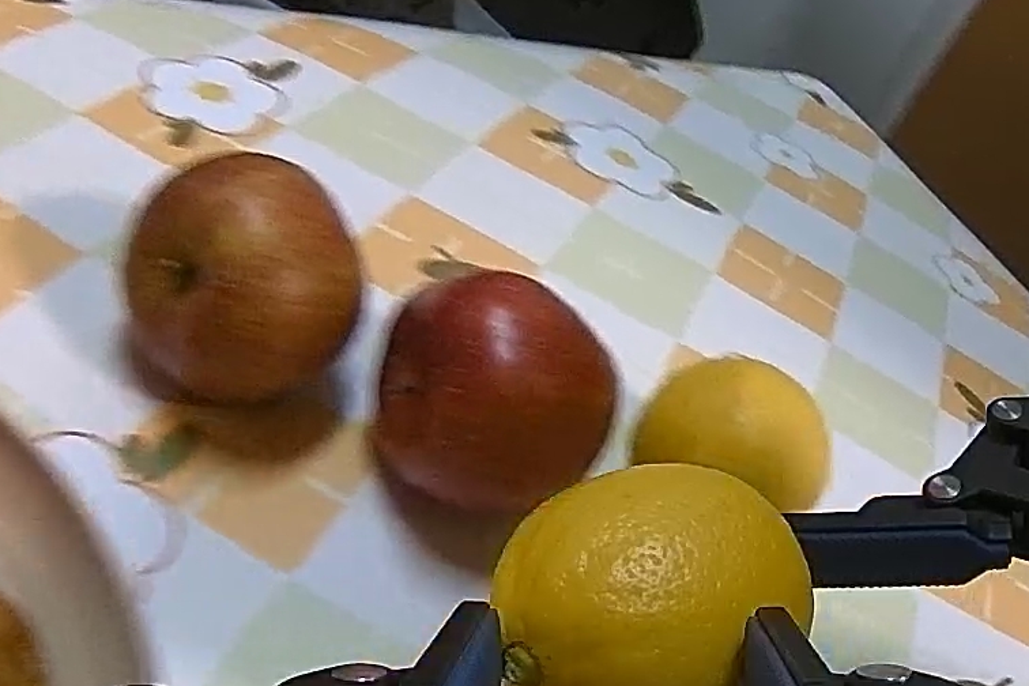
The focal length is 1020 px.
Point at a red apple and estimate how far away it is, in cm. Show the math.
Position in the image: (497, 385)
Opposite edges: (468, 508), (525, 277)
Span in the image = sqrt((525 - 468)^2 + (508 - 277)^2) = 238 px
True span: about 5.6 cm
Depth = focal length * true span / span in the image = 1020 * 5.6 / 238 = 24.0 cm
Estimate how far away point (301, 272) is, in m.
0.228
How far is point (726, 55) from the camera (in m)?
1.454
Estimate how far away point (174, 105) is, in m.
0.328
